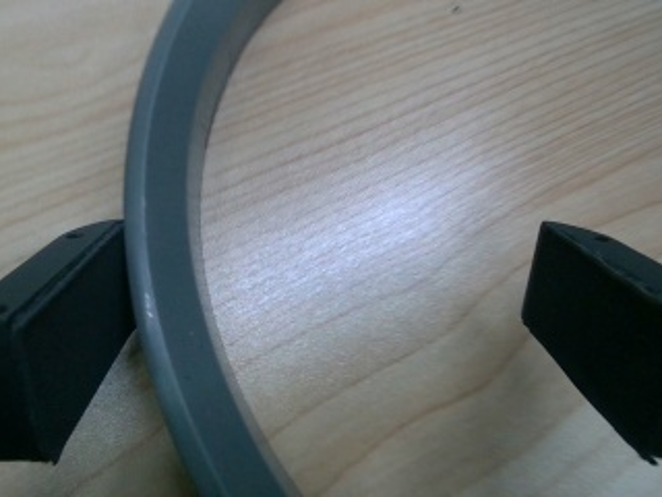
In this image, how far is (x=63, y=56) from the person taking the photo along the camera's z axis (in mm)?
123

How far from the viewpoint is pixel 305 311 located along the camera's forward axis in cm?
10.7

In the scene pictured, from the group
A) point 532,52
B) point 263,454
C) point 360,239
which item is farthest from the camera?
point 532,52

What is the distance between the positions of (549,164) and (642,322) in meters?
0.071

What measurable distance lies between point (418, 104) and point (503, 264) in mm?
51

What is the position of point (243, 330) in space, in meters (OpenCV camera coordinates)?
(-0.021, 0.019, 0.104)

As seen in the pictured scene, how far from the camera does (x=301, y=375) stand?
0.102 metres

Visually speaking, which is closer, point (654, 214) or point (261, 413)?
point (261, 413)

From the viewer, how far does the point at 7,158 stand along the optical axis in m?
0.111

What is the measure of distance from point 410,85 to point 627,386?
95 mm

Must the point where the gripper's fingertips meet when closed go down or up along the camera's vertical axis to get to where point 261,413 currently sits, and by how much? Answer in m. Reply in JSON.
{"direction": "down", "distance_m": 0.035}

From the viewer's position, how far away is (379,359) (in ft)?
0.347

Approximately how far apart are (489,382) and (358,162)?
0.209 feet

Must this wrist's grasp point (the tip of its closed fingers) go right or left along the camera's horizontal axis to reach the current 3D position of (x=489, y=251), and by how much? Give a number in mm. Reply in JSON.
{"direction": "right", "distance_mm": 38}

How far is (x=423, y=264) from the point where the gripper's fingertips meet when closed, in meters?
0.021

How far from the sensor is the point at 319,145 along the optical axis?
12.3 cm

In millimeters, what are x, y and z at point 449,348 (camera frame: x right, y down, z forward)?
(28, 24, 109)

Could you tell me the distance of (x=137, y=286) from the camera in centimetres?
8.0

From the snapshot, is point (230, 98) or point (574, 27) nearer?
point (230, 98)

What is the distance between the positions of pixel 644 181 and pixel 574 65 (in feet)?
0.135

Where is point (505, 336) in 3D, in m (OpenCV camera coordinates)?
(0.042, 0.021, 0.111)

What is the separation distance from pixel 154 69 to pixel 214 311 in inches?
2.25

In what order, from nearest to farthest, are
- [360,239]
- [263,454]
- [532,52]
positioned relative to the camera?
[263,454] < [360,239] < [532,52]

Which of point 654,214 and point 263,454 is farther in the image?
point 654,214

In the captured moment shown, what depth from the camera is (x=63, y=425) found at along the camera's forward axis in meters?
0.066

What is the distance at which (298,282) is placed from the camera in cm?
10.9

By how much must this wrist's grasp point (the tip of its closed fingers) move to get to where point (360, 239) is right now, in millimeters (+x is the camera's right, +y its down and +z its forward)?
(5, -4, 3)
